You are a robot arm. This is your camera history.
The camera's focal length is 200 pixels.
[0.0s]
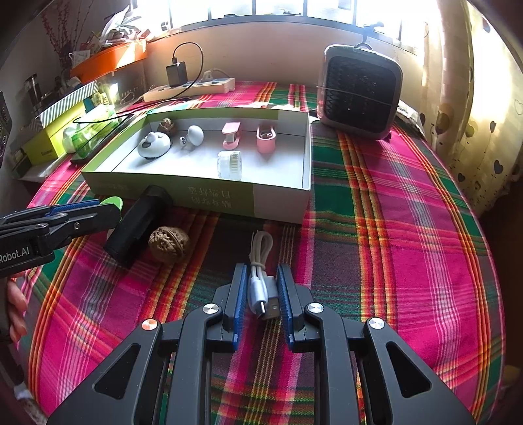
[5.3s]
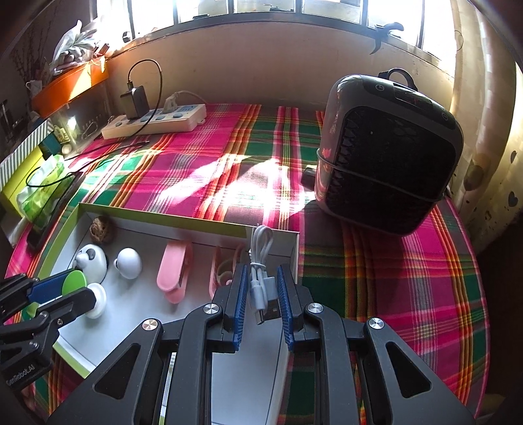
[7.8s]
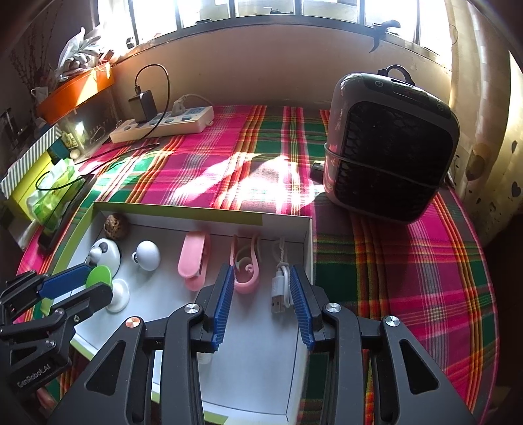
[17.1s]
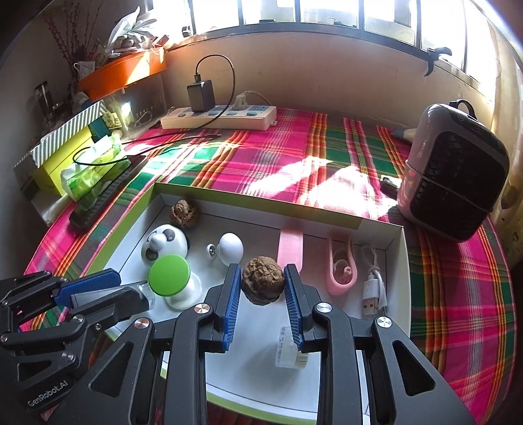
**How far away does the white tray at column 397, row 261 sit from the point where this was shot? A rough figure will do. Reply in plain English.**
About 0.13 meters.

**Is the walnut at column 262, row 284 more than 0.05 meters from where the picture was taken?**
Yes.

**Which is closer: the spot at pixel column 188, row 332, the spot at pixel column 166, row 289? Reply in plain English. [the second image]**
The spot at pixel column 188, row 332 is in front.

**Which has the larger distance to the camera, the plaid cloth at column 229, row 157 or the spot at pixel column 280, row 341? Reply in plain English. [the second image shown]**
My answer is the plaid cloth at column 229, row 157.

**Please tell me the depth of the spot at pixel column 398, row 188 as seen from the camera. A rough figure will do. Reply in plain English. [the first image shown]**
About 0.18 meters from the camera.

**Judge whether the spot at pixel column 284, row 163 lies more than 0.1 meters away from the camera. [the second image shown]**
Yes.

